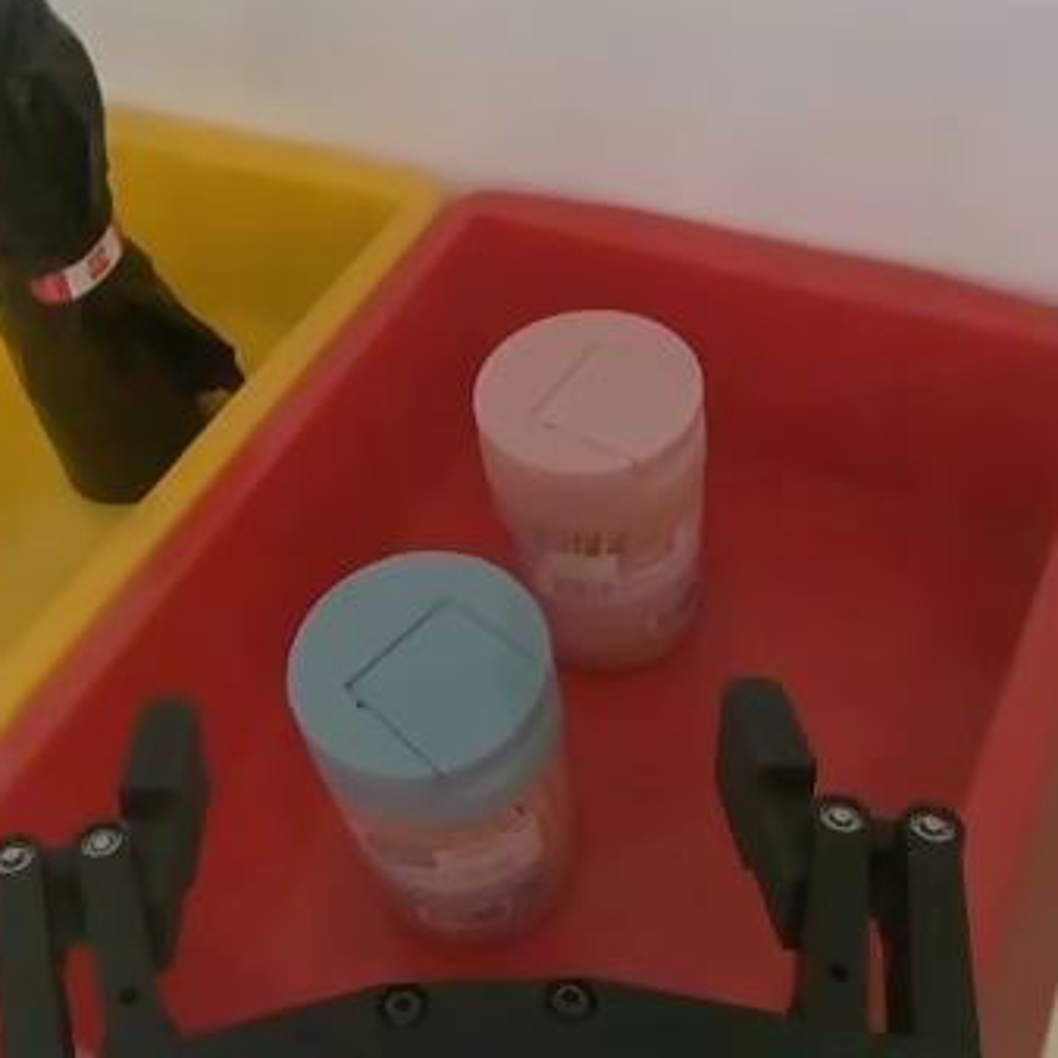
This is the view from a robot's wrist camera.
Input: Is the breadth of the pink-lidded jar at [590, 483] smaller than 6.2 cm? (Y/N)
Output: Y
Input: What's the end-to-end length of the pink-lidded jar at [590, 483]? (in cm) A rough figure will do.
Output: 9
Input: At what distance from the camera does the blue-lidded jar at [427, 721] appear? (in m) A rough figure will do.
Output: 0.22
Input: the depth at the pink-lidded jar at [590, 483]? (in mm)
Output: 255
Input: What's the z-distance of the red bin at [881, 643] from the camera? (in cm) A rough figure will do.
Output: 30
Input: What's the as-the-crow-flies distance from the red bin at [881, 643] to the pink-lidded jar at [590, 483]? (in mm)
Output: 101
